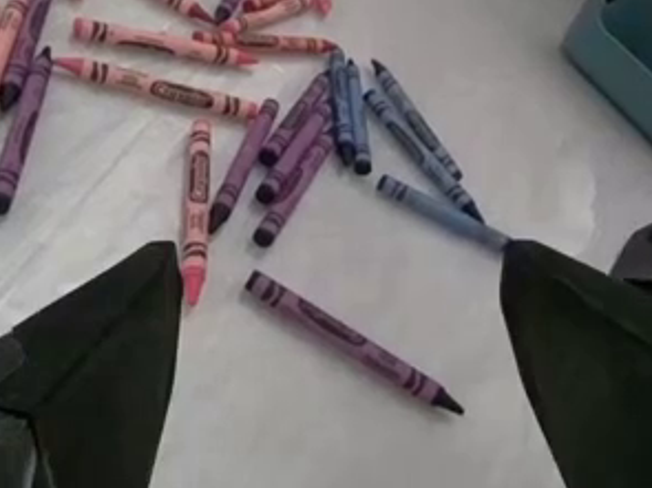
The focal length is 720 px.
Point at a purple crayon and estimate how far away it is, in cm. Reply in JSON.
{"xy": [266, 290], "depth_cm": 24.1}
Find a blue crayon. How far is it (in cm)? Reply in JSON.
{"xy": [449, 186], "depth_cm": 33.2}
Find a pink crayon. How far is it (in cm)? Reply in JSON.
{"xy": [89, 32], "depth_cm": 29.4}
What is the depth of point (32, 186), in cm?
23.2
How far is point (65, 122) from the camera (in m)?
0.259
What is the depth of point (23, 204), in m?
0.225
